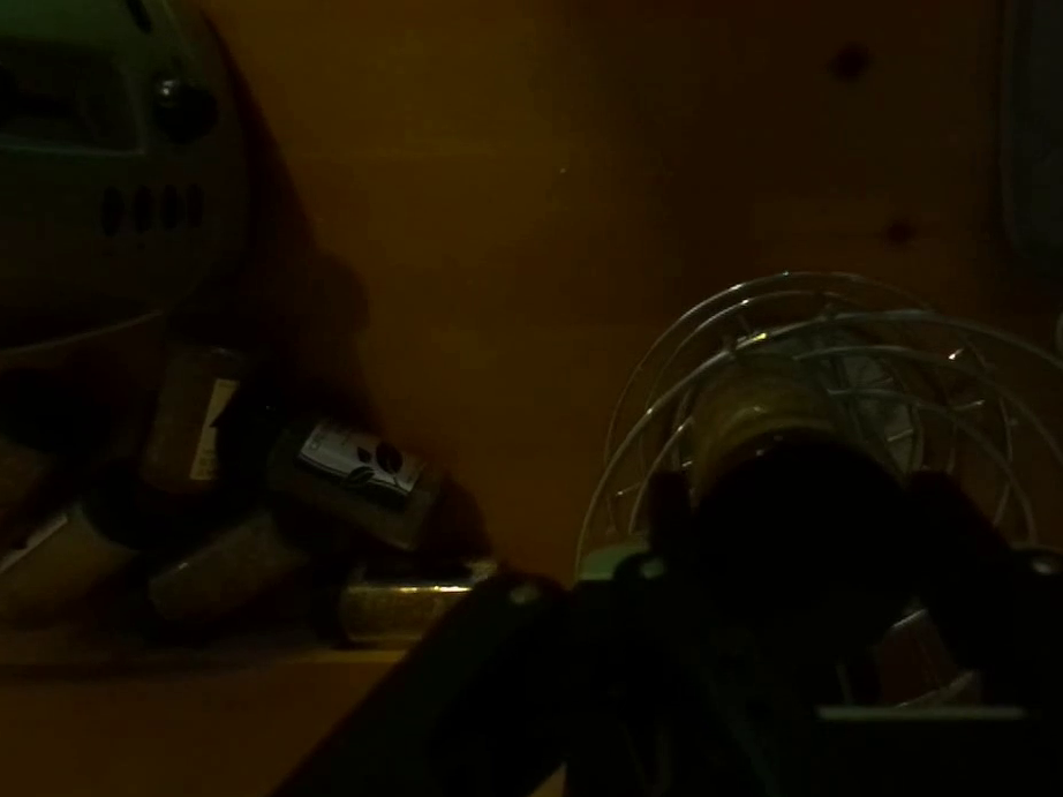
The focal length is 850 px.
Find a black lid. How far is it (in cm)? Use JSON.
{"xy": [42, 413], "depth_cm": 40.1}
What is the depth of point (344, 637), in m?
0.416
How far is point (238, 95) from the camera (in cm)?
37.8
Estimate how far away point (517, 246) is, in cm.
39.5
